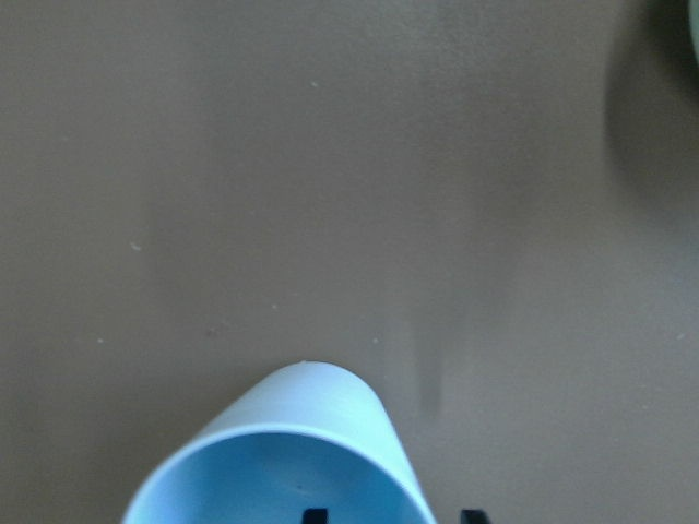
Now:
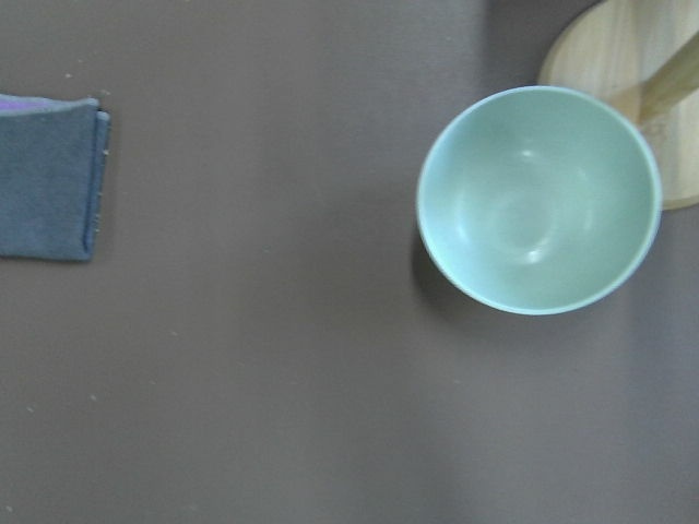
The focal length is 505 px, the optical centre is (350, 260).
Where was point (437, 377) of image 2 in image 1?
[645, 332]
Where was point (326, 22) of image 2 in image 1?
out of view
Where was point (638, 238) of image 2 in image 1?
out of view
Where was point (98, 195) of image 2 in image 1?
out of view
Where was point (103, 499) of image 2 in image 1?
out of view
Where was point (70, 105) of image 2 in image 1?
out of view
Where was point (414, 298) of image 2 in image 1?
[612, 189]
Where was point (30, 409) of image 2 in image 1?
out of view
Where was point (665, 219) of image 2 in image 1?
out of view
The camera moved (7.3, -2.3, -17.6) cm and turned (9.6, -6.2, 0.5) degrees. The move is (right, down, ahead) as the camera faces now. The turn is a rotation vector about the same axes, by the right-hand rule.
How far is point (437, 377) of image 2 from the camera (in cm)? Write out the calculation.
Match in image 1: (645, 332)
Lens distortion: small
Without the rotation = (645, 332) rotated by (-9.6, 6.2, -0.5) degrees = (739, 427)
Parallax in x = 739 - 437 = 302 px
Pixels from centre = 739 - 350 = 389 px
Depth = (focal length · move right - pixels from centre · move ahead) / parallax = (505 · 7.3 - 389 · (-17.6)) / 302 = (3686.5 - (-6846.4)) / 302 = 10532.9 / 302 = 34.9 cm
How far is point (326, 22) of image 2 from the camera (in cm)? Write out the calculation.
Match in image 1: out of view, so can't triangulate
Depth ≈ 37.9 cm
